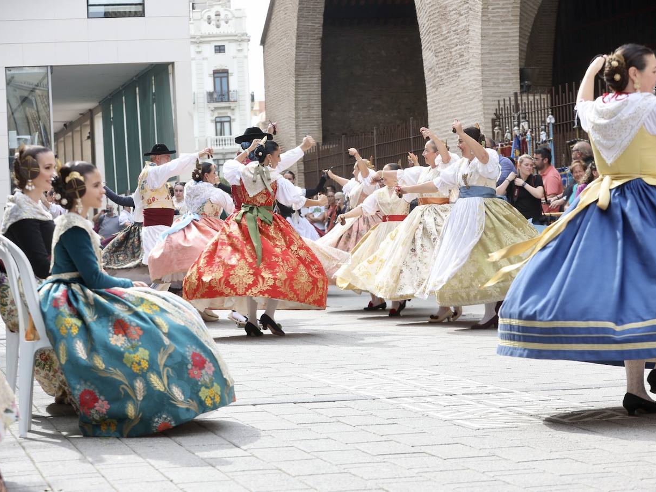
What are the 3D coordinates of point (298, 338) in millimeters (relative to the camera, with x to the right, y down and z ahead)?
(-253, 795, 9588)

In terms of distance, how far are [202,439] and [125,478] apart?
0.79m

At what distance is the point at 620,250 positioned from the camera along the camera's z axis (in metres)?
5.14

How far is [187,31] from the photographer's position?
27.3 m

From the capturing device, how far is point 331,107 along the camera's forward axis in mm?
29766

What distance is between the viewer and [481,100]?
55.4 feet

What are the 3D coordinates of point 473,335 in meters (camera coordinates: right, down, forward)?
(1.24, 0.76, 9.52)

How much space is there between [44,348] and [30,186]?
39.9 inches

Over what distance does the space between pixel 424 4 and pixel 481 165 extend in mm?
9778

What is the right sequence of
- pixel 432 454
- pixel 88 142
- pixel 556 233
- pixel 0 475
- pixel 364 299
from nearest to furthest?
pixel 0 475 < pixel 432 454 < pixel 556 233 < pixel 364 299 < pixel 88 142

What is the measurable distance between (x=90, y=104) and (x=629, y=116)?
31740 millimetres

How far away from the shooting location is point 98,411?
4.98 meters

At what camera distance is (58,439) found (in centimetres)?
504

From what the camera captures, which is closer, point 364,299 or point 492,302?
point 492,302

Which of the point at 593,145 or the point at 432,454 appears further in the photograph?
the point at 593,145

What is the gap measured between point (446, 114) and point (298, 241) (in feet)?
29.9

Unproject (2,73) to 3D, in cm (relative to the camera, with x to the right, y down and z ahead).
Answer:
(-771, -409, 2653)

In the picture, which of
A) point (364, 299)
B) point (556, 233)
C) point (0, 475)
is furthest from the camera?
point (364, 299)

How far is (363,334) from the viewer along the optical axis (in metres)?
9.80

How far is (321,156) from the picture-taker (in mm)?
25783

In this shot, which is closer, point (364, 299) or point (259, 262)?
point (259, 262)

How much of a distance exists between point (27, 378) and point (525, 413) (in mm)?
2381

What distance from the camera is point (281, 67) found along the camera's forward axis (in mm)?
28572
